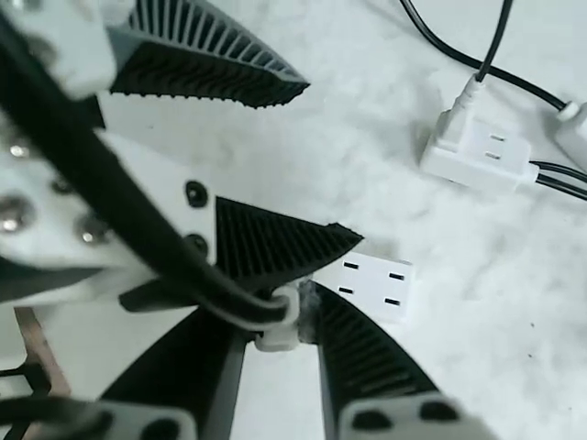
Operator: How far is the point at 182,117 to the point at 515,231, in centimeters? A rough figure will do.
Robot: 19cm
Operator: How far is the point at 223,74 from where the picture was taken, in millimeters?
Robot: 112mm
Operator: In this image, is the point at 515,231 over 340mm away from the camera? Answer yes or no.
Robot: no
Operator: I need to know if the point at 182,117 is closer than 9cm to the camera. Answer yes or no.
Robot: no
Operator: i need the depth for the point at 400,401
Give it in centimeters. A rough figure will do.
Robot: 8cm
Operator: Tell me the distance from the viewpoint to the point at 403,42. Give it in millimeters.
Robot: 242mm
